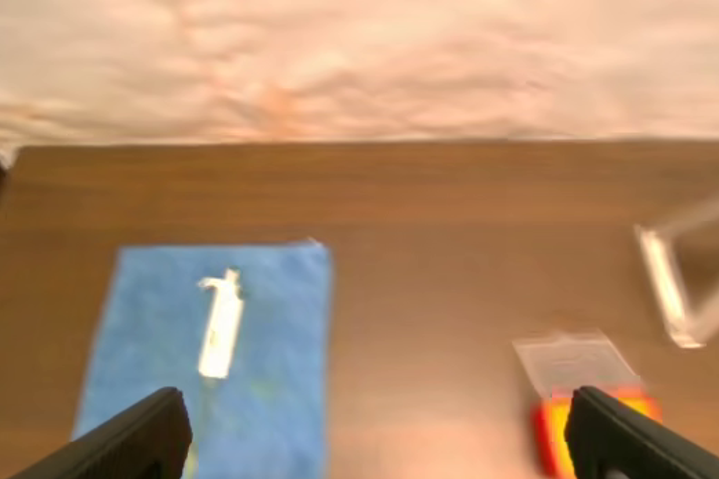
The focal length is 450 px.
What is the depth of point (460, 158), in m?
0.71
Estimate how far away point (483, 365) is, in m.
0.57
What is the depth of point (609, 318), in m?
0.60
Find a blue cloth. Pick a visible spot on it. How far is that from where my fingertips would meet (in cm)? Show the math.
Where the fingertips would meet: at (366, 415), depth ≈ 9.6 cm
Blue cloth: at (257, 414), depth ≈ 53.1 cm
Forward = object depth − fingertip depth = 53.1 − 9.6 = 43.5 cm
Right of the fingertips ≈ -12.9 cm
Down from the fingertips ≈ 16.0 cm
Total distance = √(forward² + right² + down²) = √(43.5² + (-12.9)² + 16.0²) = 48.1 cm
